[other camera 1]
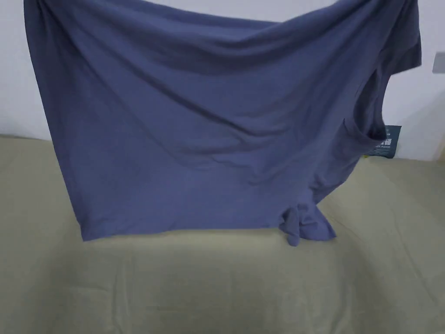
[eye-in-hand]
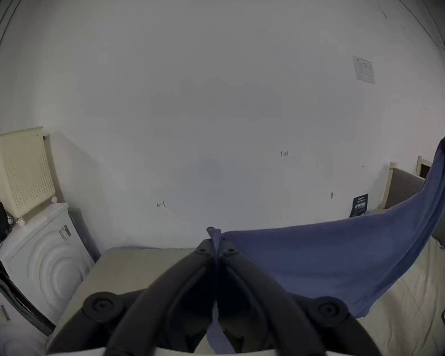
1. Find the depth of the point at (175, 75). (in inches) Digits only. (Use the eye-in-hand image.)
23.8
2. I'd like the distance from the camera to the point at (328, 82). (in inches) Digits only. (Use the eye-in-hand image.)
25.3
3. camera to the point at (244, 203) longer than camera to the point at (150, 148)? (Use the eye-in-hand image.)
Yes
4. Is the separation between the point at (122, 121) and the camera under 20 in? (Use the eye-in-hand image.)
No
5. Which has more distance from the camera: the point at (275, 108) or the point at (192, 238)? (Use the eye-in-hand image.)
point at (192, 238)
